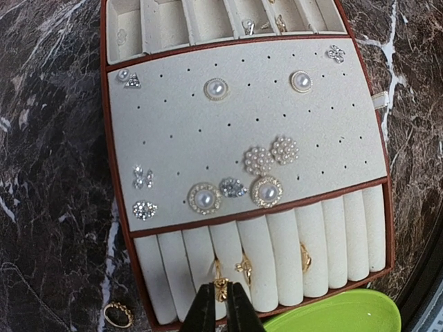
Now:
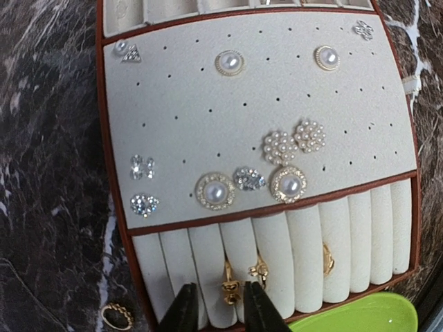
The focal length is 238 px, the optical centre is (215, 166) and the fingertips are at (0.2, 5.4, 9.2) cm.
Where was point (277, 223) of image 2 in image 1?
[258, 225]
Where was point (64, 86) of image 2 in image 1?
[71, 105]
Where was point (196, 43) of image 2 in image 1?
[187, 71]
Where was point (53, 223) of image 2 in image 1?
[60, 229]
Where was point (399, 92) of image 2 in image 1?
[368, 108]
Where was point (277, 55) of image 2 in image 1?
[257, 81]
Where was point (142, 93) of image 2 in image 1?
[142, 115]
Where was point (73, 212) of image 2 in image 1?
[79, 219]
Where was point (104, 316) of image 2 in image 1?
[106, 314]
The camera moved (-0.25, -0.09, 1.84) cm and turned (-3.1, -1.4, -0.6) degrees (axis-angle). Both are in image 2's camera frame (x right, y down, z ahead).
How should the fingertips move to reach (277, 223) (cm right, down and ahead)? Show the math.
Match in image 1: (258, 225)
Lens distortion: too large to triangulate
Depth by eye ≈ 9.7 cm
Right of the camera = (x − centre x) × depth ÷ focal length = (277 − 215) × 9.7 ÷ 238 = 2.5 cm
Down from the camera = (y − centre y) × depth ÷ focal length = (223 − 166) × 9.7 ÷ 238 = 2.3 cm
Offset = (right, down, depth) − fingertips = (2.5, 2.3, 9.7) − (0.2, 5.4, 9.2) = (2.3, -3.1, 0.5) cm
Would closing now pinch that exact spot? no
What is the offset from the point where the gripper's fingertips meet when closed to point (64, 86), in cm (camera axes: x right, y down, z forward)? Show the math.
Match in image 1: (71, 105)
Lens distortion: too large to triangulate
Depth by eye ≈ 11.9 cm
Right of the camera ≈ -9.2 cm
Down from the camera ≈ -4.9 cm
Offset = (right, down, depth) − fingertips = (-9.2, -4.9, 11.9) − (0.2, 5.4, 9.2) = (-9.4, -10.3, 2.7) cm
Would closing now pinch that exact spot? no
